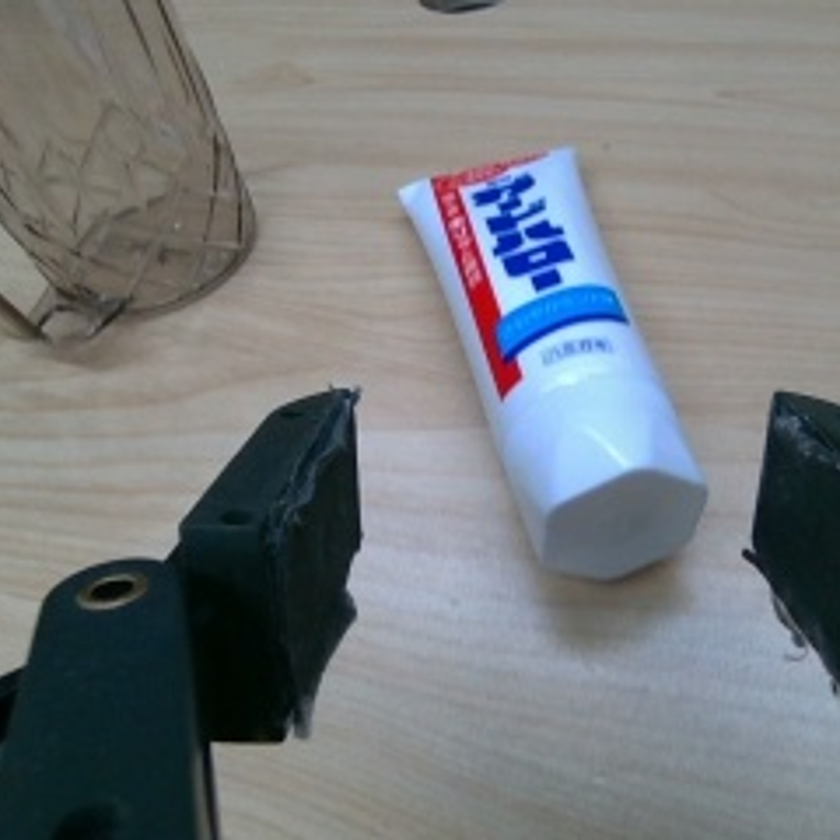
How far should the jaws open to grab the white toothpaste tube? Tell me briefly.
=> The true width of the white toothpaste tube is 3.7 centimetres.
